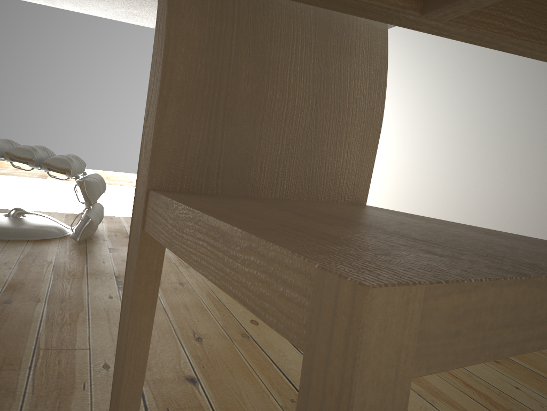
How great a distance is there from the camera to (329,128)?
68cm

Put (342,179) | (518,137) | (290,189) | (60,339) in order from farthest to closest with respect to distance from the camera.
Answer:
(518,137) > (60,339) > (342,179) > (290,189)

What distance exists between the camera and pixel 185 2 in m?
0.55

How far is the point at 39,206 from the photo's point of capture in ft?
10.4

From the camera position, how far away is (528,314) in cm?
29

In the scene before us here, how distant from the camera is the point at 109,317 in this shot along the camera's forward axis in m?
1.33

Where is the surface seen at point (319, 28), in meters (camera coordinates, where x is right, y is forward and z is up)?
(0.06, 0.66, 0.22)

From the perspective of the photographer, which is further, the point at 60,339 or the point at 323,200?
the point at 60,339

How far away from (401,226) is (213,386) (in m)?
0.70

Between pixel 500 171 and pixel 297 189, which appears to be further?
pixel 500 171

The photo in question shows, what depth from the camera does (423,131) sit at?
5.55m

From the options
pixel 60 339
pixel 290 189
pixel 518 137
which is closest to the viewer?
pixel 290 189

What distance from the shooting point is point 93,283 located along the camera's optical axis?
5.32ft

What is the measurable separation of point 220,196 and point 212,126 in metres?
0.09

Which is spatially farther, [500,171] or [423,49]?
[423,49]

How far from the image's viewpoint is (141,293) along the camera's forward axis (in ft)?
1.90

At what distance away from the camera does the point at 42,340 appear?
3.70 feet

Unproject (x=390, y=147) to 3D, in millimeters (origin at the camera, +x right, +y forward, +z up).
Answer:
(1517, 6126, 559)

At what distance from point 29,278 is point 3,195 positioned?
2252mm

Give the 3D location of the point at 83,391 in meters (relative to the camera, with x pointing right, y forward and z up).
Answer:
(-0.37, 0.92, -0.39)

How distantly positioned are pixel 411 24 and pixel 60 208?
3199mm

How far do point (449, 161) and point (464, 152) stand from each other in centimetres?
22

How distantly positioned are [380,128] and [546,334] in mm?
462
